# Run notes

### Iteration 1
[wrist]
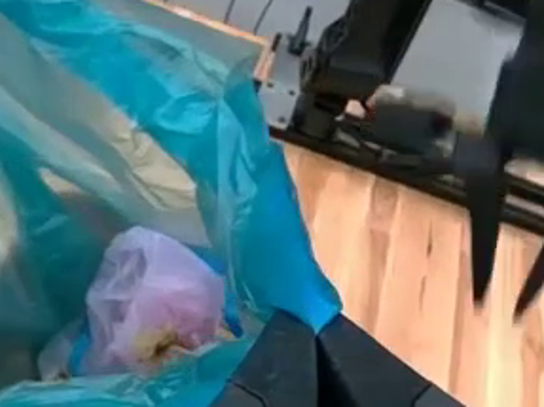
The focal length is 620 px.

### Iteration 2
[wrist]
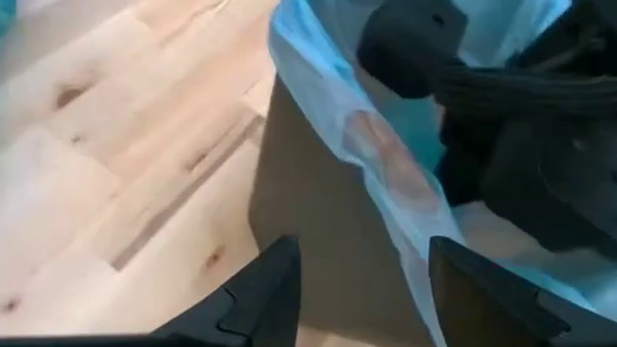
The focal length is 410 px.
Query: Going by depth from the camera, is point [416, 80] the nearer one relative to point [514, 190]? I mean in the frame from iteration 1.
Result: No.
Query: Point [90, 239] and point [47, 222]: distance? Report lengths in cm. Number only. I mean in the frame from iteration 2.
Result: 3.3
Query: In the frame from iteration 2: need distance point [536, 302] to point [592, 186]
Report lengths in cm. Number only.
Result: 9.8
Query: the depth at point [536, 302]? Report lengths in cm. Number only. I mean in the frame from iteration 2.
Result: 6.6
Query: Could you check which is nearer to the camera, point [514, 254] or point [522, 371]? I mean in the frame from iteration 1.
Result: point [522, 371]
